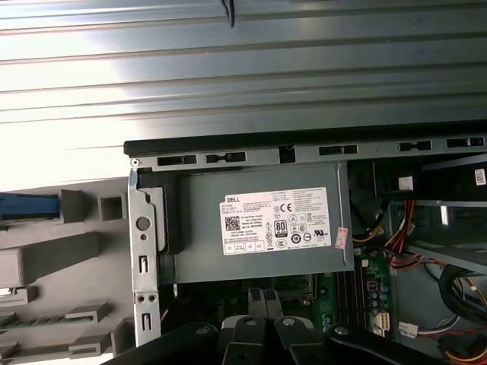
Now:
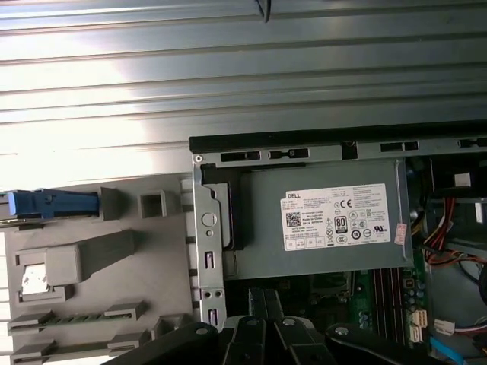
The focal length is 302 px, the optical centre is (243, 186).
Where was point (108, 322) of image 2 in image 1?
[70, 324]
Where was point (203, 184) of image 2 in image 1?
[138, 188]
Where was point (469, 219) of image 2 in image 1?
[435, 221]
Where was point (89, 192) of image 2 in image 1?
[48, 195]
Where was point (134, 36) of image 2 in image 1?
[100, 38]
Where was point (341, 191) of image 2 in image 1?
[281, 194]
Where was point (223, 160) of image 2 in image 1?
[159, 163]
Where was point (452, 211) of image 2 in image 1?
[412, 214]
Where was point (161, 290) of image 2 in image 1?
[125, 292]
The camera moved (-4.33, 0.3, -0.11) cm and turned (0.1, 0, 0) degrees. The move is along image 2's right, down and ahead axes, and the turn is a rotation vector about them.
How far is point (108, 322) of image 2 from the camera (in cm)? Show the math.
In image 1: (70, 324)
Lens distortion: small
Corrected for the turn = (70, 324) rotated by (-0.1, 0, 0) degrees = (70, 325)
Disparity in x = 70 - 108 = -38 px
Pixels from centre = 70 - 243 = -173 px
Depth = (focal length · move right - pixels from centre · move ahead) / disparity = (302 · (-4.33) - (-173) · (-0.11)) / (-38) = (-1307.66 - 19.03) / (-38) = -1326.69 / (-38) = 34.9 cm
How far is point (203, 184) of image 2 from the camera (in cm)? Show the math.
In image 1: (138, 188)
Lens distortion: small
Corrected for the turn = (138, 188) rotated by (-0.1, 0, 0) degrees = (138, 189)
Disparity in x = 138 - 203 = -65 px
Pixels from centre = 138 - 243 = -105 px
Depth = (focal length · move right - pixels from centre · move ahead) / disparity = (302 · (-4.33) - (-105) · (-0.11)) / (-65) = (-1307.66 - 11.55) / (-65) = -1319.21 / (-65) = 20.3 cm
